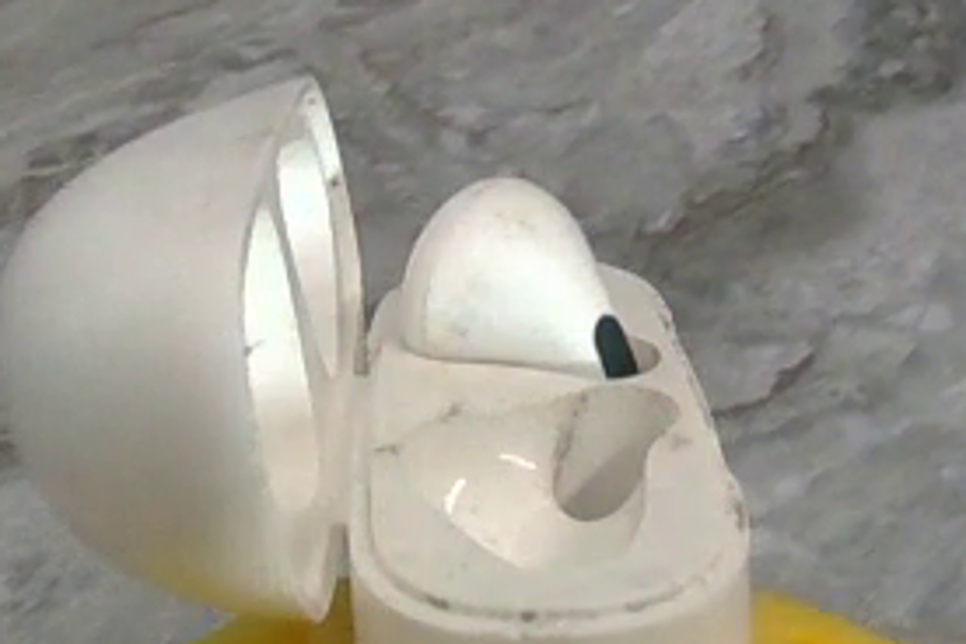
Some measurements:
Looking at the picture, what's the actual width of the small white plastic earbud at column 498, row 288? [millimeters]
13 mm
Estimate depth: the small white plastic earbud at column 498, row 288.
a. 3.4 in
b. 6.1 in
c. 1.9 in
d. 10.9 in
a
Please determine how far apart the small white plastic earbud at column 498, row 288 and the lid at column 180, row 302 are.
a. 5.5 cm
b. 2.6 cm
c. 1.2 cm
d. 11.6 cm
b
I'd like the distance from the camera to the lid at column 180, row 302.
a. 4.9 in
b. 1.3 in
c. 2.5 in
c
